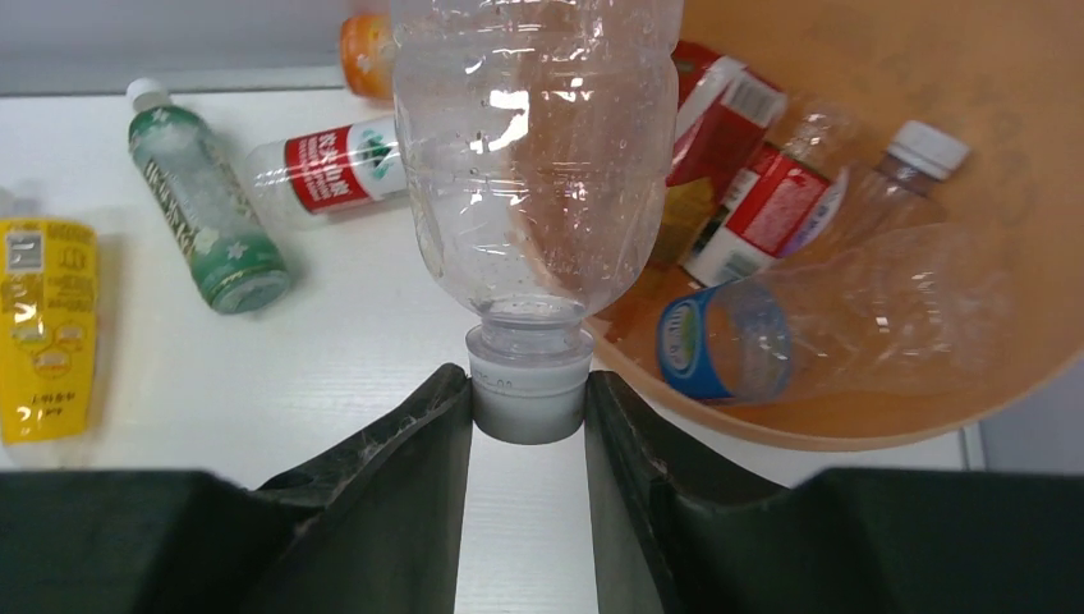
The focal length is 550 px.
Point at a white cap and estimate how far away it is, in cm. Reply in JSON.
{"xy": [935, 152], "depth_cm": 26.9}
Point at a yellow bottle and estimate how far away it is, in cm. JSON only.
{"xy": [46, 246], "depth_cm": 41.9}
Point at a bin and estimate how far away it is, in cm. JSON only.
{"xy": [965, 64], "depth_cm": 26.0}
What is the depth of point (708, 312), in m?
0.282
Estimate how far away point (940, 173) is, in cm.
27.3
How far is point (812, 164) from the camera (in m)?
0.310
